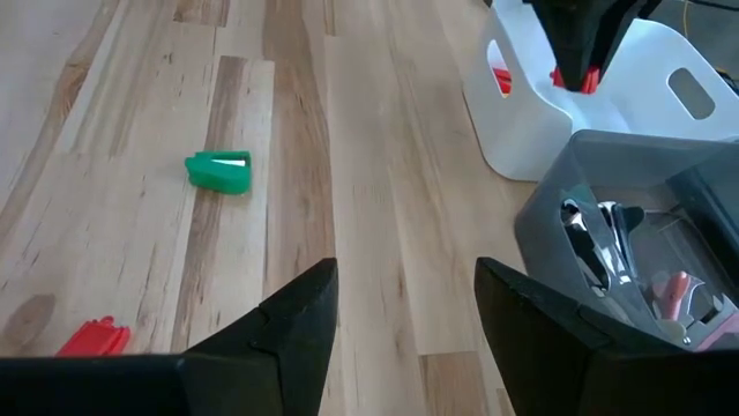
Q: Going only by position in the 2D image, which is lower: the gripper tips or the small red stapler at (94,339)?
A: The small red stapler at (94,339) is lower in the 2D image.
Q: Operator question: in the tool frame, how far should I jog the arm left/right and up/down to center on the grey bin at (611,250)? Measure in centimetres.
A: The in-plane displacement from the gripper axis to the grey bin at (611,250) amounts to 11 centimeters right and 3 centimeters down.
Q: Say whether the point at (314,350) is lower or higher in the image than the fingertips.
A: In the image, the point at (314,350) appears lower than the fingertips.
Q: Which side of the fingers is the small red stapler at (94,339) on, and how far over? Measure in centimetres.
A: The sideways correction needed to align the end effector with the small red stapler at (94,339) is 14 centimeters left.
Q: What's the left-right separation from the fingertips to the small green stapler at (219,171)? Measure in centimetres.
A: The side-to-side move that centers the gripper on the small green stapler at (219,171) is 11 centimeters left.
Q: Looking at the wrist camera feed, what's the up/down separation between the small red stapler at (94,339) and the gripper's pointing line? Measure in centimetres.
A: The up/down move of the end effector in its own frame that lines it up with the small red stapler at (94,339) is 6 centimeters down.
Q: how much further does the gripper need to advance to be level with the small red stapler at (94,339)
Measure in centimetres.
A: Along the tool axis, the small red stapler at (94,339) sits beyond the tool tip by 4 centimeters.
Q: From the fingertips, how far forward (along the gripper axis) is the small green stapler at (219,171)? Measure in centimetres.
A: Along where the gripper points, the separation between its tips and the small green stapler at (219,171) is 13 centimeters.
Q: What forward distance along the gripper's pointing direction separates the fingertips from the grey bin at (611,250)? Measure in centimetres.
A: Projected onto the approach axis, the distance from the fingertips to the grey bin at (611,250) comes to 7 centimeters.
